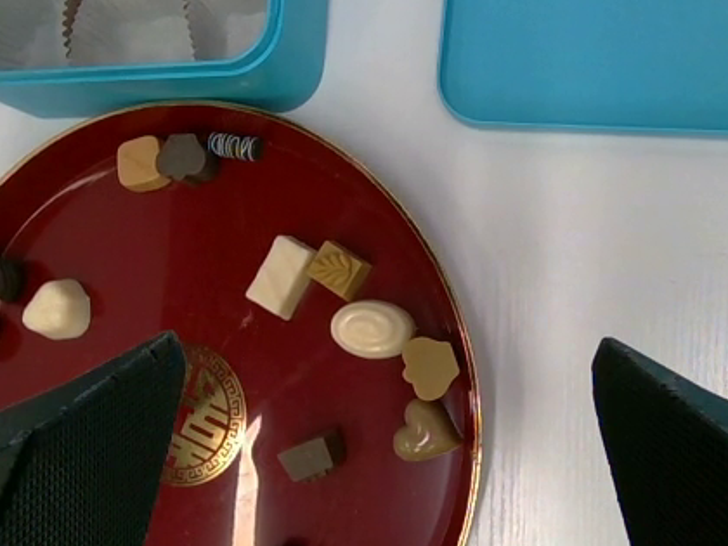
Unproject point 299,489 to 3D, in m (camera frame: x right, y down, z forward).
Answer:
(-0.030, 0.101, 0.319)

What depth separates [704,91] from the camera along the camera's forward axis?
286mm

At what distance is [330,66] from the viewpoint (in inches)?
13.32

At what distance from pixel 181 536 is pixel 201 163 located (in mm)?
182

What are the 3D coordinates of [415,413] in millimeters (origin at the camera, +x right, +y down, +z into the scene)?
(22, 61, 296)

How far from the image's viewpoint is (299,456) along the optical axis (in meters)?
0.300

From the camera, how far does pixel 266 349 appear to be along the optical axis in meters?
0.330

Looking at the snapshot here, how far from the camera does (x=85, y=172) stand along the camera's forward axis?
14.46 inches

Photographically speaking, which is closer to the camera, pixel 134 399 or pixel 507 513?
pixel 134 399

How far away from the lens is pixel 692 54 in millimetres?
288

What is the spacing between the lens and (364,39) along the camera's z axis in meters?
0.334

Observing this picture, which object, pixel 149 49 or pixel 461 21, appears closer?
pixel 461 21

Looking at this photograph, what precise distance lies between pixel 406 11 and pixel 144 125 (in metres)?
0.142

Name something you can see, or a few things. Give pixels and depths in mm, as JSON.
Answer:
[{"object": "teal tray", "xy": [118, 87], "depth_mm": 322}, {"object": "chocolate", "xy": [371, 328], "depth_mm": 302}]

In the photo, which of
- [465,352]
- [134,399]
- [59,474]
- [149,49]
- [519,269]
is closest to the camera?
[59,474]

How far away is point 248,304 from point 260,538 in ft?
0.364

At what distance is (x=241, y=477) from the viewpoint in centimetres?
32.8

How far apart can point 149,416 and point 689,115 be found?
257 millimetres
